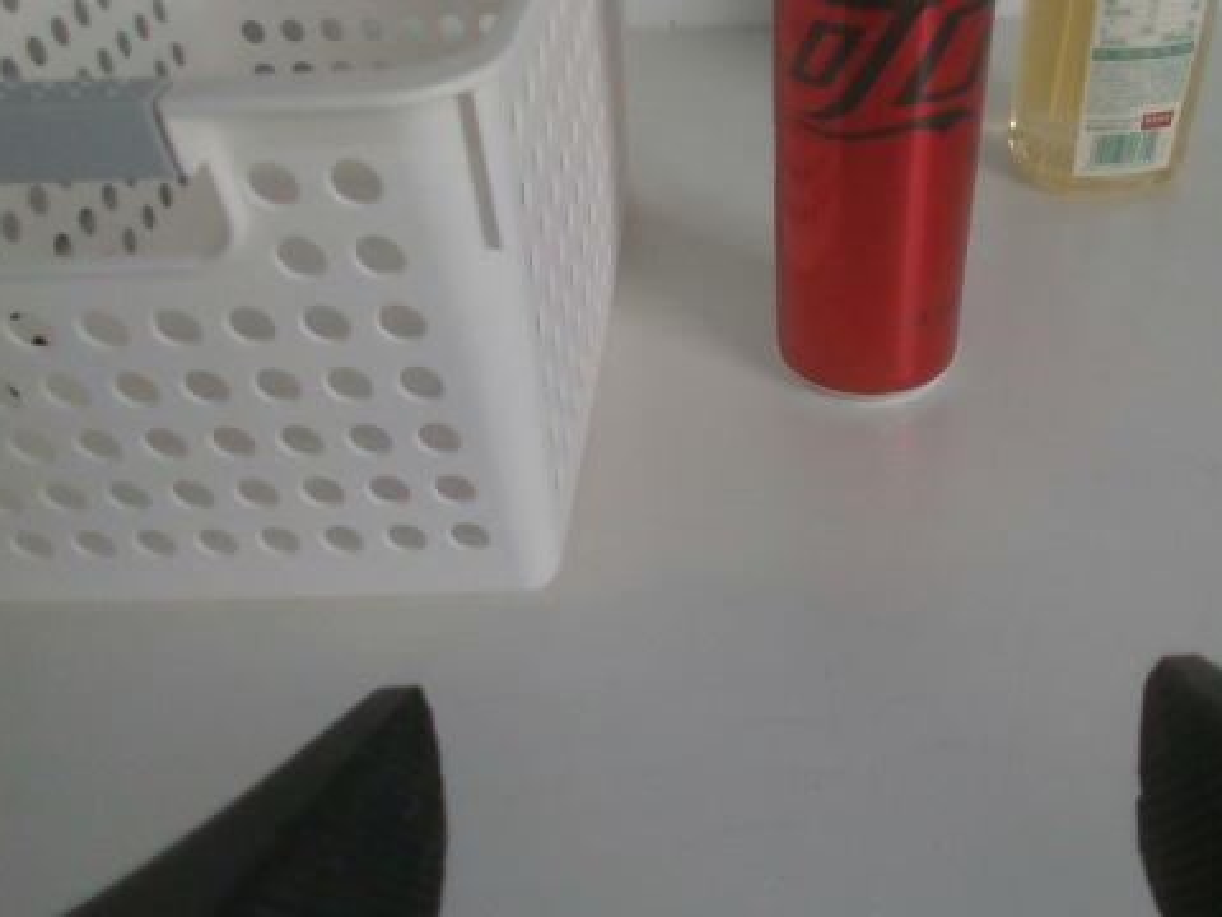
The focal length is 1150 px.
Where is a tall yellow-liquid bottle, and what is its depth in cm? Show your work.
Location: (1111, 59)
Edge pixels: (1014, 96), (1195, 96)
Span in the image = 1195 - 1014 = 181 px
Real span: about 6.5 cm
Distance from the camera = focal length * real span / span in the image = 1150 * 6.5 / 181 = 41.3 cm
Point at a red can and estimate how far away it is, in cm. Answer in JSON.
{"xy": [879, 59], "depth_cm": 27.5}
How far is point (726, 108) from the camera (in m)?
0.523
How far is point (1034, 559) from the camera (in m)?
0.294
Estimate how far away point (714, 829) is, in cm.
23.7
